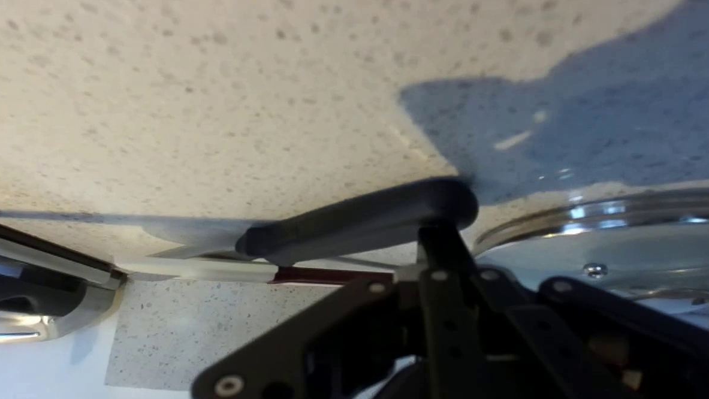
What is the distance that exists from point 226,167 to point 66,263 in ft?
0.772

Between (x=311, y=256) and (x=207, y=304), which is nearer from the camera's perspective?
(x=311, y=256)

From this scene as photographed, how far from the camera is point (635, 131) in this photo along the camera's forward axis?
4.82 inches

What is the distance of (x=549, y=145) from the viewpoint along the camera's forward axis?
0.436 feet

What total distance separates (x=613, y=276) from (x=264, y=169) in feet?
0.526

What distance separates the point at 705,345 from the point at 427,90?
8.4 centimetres

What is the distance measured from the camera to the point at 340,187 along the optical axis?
6.92 inches

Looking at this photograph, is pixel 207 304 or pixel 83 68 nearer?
pixel 83 68

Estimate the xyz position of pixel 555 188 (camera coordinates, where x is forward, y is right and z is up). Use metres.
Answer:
(0.163, 0.075, 0.004)

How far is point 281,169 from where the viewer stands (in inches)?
6.35

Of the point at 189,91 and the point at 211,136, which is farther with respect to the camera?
the point at 211,136

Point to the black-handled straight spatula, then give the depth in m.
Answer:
(353, 224), 0.184 m

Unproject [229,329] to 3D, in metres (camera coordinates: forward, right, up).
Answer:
(0.406, -0.116, -0.121)

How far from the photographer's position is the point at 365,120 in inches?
4.94

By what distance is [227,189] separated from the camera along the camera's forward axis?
0.185 m

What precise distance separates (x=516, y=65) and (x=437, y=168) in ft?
0.191

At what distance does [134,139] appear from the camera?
0.479 ft

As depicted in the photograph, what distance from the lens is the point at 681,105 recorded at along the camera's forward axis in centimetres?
11.0
